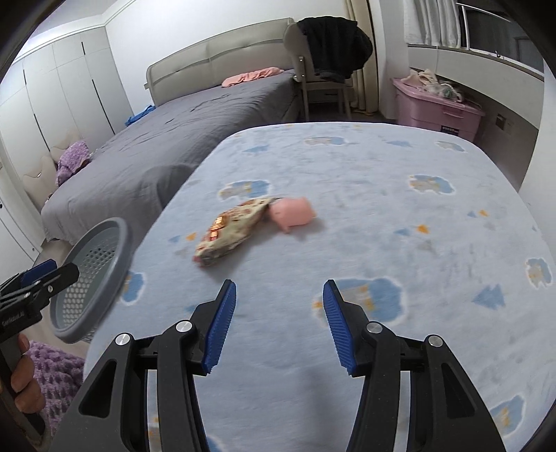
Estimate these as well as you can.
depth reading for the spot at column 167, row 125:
835 millimeters
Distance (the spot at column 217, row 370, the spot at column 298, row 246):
153 millimeters
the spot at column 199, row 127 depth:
549 millimeters
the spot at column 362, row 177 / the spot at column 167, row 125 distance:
973 millimeters
